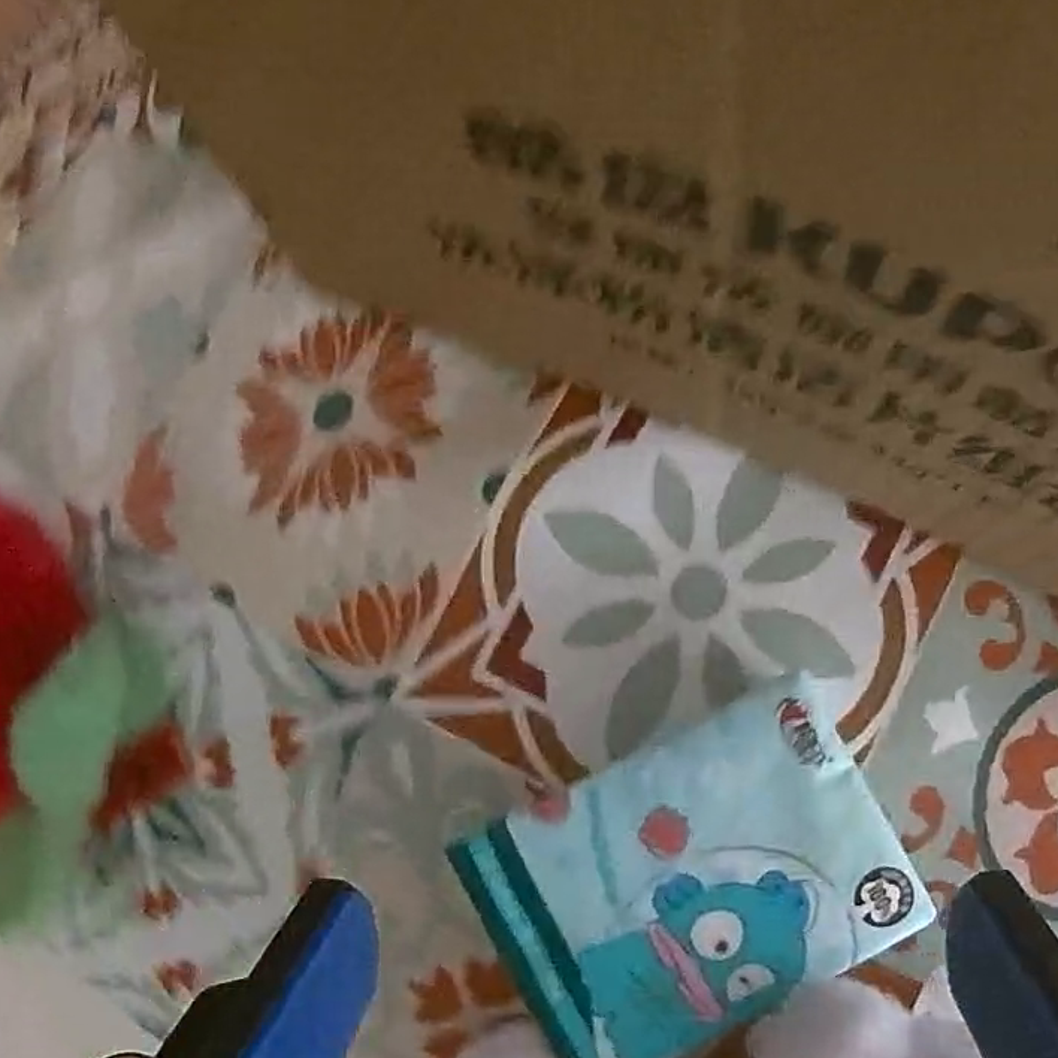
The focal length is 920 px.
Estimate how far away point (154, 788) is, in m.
0.189
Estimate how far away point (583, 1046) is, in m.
0.152
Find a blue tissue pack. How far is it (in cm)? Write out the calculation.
Location: (656, 906)
Opposite edges: (514, 980), (869, 790)
Apparent size = √((869 − 514)² + (980 − 790)²) = 403 px
Actual size ≈ 7.0 cm
Depth = focal length × actual size ÷ apparent size = 920 × 7.0 ÷ 403 = 16.0 cm
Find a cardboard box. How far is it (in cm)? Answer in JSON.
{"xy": [939, 56], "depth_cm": 6.0}
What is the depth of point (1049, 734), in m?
0.183
